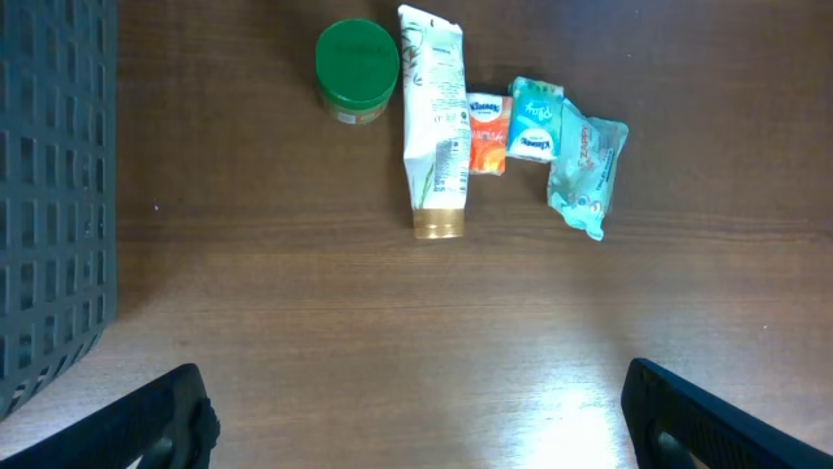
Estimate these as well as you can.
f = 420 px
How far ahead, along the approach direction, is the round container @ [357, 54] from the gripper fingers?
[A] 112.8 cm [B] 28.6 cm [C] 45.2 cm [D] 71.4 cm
[B] 28.6 cm
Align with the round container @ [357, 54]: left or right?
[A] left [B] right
[A] left
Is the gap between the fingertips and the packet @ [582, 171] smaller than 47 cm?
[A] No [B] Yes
[B] Yes
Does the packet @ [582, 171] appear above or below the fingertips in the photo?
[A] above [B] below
[A] above
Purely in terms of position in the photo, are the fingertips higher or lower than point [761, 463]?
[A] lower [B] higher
[B] higher
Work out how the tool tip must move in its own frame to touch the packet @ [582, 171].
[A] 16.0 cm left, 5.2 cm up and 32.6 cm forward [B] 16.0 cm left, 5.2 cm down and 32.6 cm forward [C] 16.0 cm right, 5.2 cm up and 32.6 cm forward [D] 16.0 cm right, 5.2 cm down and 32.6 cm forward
[D] 16.0 cm right, 5.2 cm down and 32.6 cm forward
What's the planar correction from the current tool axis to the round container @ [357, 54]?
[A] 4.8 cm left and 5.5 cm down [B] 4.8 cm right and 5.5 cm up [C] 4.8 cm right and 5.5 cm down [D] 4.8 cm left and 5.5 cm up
[D] 4.8 cm left and 5.5 cm up
